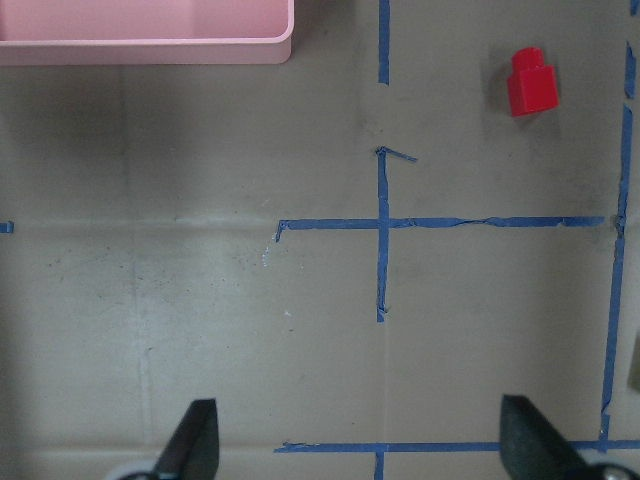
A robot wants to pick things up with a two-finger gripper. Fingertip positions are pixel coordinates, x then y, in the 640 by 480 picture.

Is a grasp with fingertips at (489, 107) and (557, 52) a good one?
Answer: Yes

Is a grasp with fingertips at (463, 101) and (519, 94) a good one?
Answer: No

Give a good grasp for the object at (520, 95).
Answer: [[492, 92], [560, 79]]

